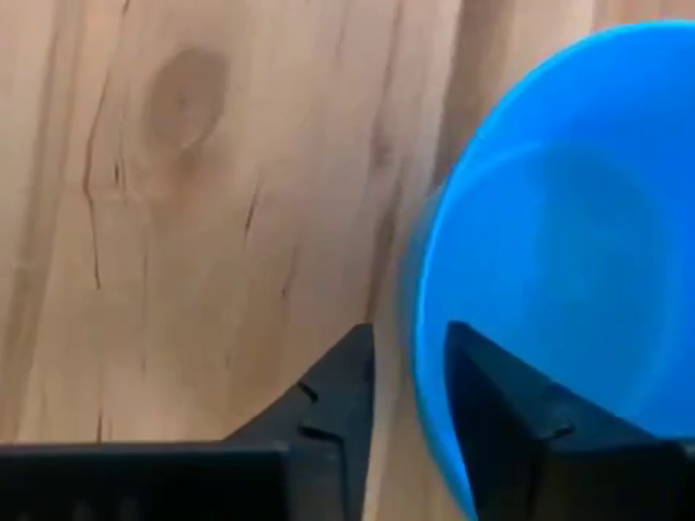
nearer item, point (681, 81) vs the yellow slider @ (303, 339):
No yellow slider in this image.
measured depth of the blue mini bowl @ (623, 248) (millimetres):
129
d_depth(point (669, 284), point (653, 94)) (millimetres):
24
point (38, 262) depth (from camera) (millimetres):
109
